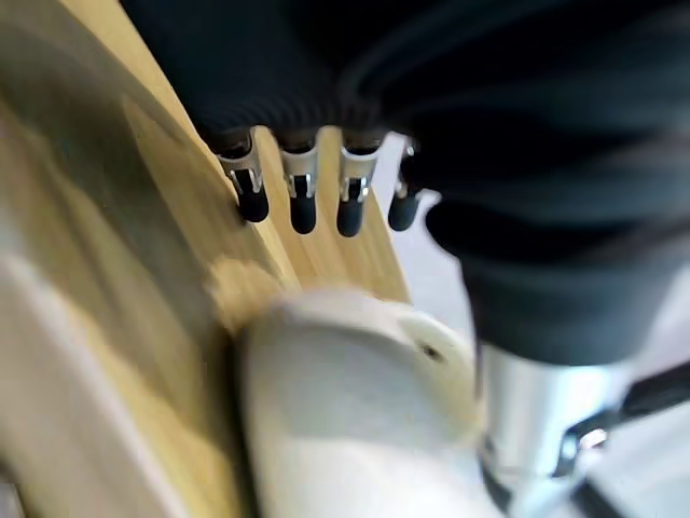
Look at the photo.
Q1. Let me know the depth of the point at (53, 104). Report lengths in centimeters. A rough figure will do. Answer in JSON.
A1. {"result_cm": 7}

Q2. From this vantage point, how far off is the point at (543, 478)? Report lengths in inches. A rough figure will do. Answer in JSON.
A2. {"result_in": 4}

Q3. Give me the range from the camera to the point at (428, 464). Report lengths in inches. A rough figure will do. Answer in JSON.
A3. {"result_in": 3}

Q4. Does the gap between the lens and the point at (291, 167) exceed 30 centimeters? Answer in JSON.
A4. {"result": false}

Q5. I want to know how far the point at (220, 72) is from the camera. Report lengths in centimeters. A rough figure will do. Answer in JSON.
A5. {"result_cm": 6}

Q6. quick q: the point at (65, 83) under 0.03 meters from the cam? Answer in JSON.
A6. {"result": false}

